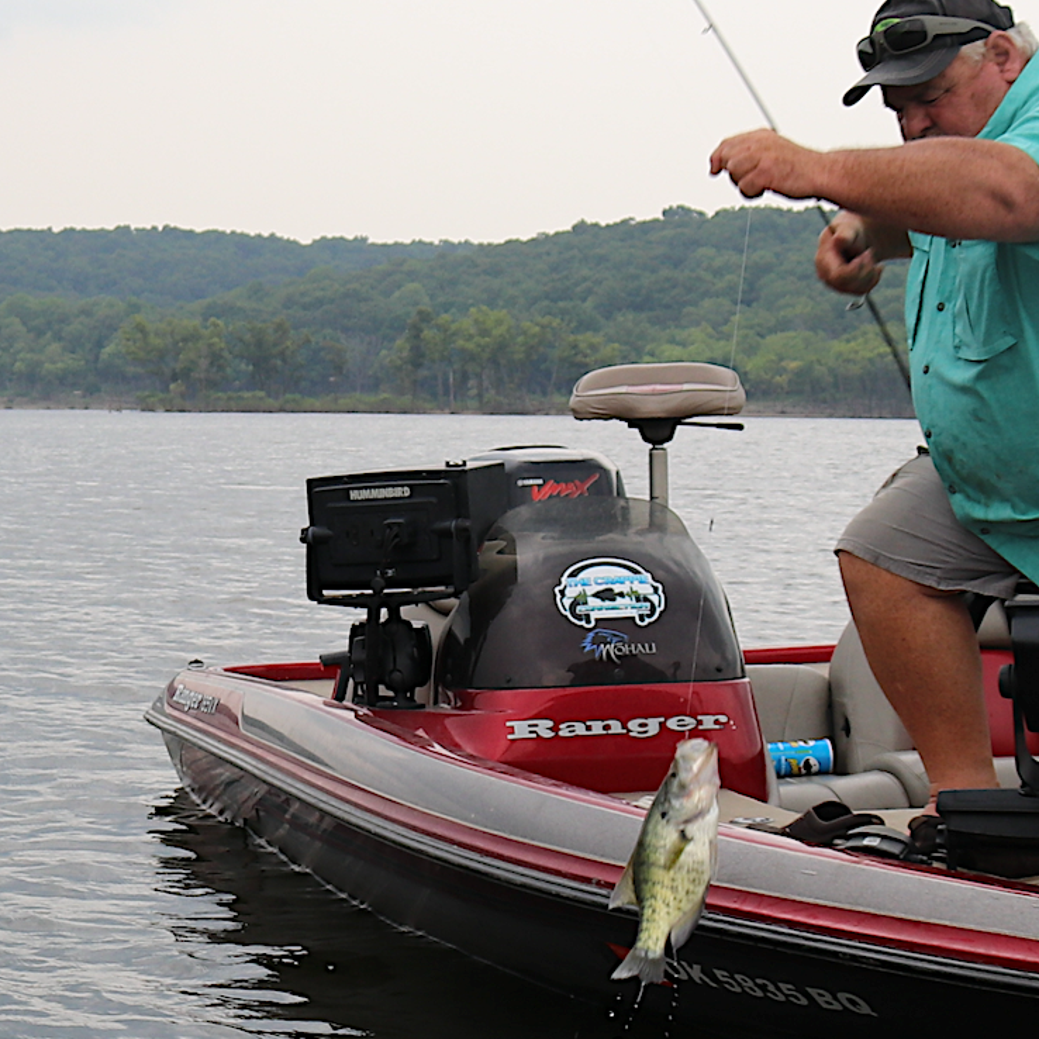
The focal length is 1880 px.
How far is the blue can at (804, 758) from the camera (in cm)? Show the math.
Opposite edges: (769, 759), (833, 755)
True size ≈ 20.2 cm
Size in the image = √((833 - 769)² + (759 - 755)²) = 64 px
Distance = focal length · true size / size in the image = 1880 · 20.2 / 64 = 593.4 cm
